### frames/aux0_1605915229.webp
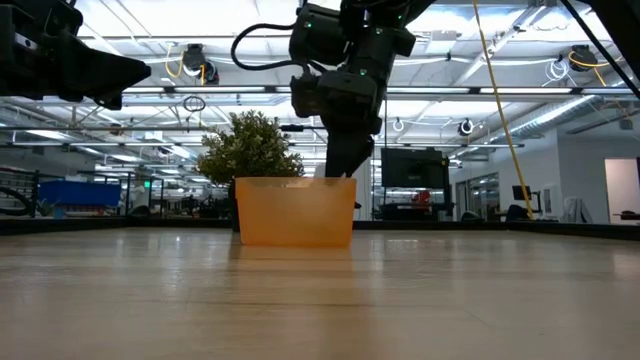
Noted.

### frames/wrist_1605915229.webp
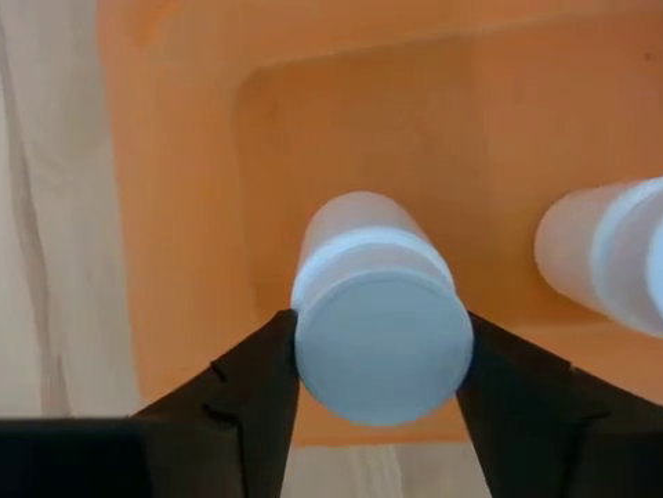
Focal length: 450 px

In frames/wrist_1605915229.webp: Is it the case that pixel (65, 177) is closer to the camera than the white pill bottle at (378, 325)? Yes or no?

No.

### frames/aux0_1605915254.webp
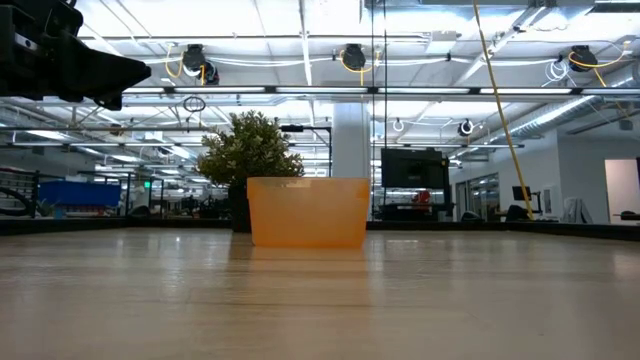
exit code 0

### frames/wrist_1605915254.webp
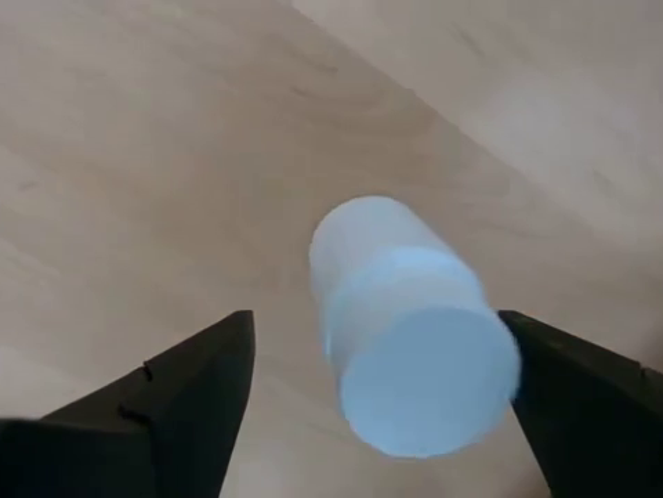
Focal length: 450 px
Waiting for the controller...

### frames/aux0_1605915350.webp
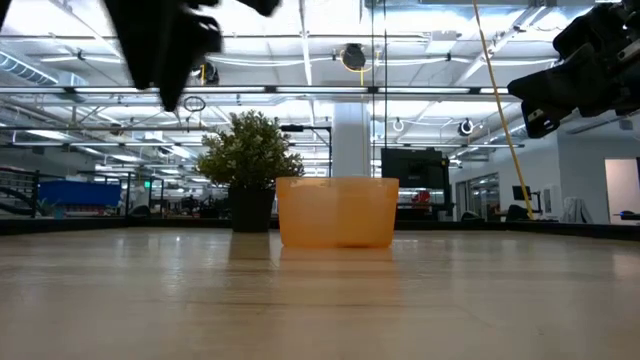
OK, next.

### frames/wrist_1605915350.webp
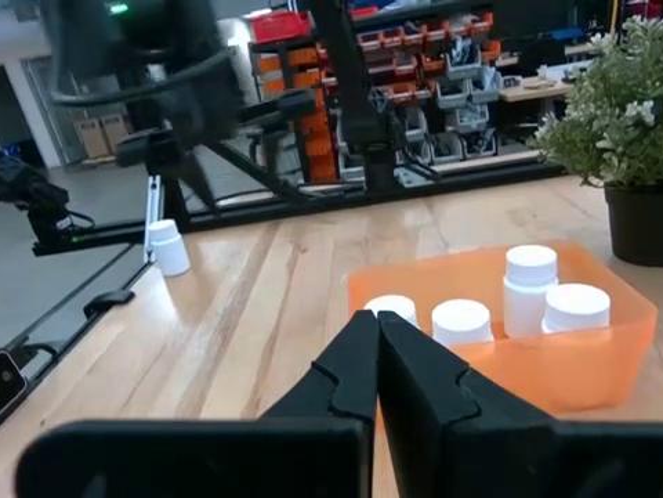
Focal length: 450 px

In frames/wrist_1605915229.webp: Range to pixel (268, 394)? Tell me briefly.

Approximately 7.2 cm.

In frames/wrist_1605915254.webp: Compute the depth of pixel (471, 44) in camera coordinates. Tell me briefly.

Somewhere near 13.1 cm.

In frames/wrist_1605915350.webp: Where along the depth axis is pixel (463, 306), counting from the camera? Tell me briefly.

Close to 29.3 cm.

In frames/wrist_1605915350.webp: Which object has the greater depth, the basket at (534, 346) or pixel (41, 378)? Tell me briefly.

Pixel (41, 378), by depth.

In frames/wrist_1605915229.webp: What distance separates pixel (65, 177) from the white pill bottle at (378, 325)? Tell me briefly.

Around 16.1 cm, point to point.

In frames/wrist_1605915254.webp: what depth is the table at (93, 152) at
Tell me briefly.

About 13.0 cm from the camera.

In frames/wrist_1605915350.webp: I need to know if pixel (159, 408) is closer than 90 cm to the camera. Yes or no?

Yes.

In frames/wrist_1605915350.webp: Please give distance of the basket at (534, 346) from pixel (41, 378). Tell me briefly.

roughly 43.7 cm

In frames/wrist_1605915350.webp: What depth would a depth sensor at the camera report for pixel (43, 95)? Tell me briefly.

414.2 cm.

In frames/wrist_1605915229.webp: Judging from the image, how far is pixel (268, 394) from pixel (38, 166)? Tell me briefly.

About 17.1 cm.

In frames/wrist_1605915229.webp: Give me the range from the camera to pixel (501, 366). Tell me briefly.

Somewhere near 7.8 cm.

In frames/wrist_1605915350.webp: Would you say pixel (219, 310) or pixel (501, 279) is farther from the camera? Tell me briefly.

That's pixel (219, 310).

